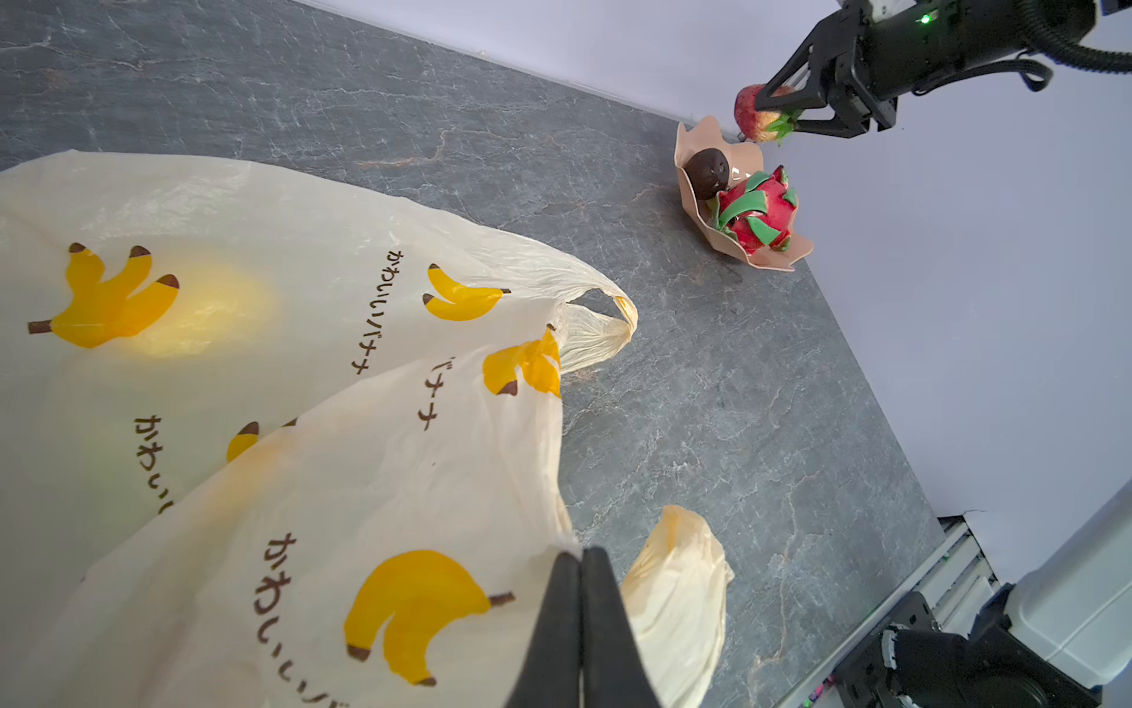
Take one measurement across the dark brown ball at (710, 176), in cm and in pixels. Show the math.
Actual size: about 5.9 cm
Endpoints: (701, 150), (716, 193)
Size in pixels = sqrt((716 - 701)^2 + (193 - 150)^2) = 46 px
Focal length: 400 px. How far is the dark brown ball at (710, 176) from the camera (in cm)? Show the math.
Distance = focal length * actual size / size in pixels = 400 * 5.9 / 46 = 51.3 cm
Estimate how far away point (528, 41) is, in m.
0.535
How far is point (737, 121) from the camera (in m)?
0.421
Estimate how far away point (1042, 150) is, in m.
0.508
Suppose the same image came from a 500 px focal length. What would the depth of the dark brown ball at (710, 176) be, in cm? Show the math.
Distance = focal length * actual size / size in pixels = 500 * 5.9 / 46 = 64.1 cm
